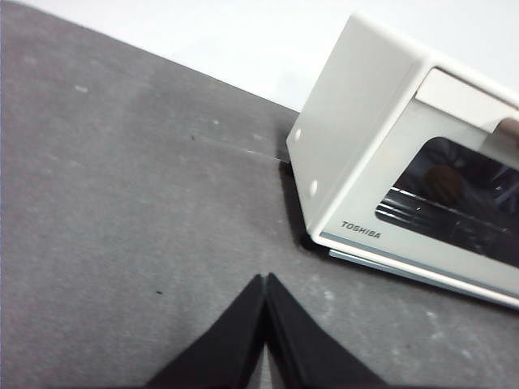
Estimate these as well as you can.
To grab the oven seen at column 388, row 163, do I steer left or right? Right.
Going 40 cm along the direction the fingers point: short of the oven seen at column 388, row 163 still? No.
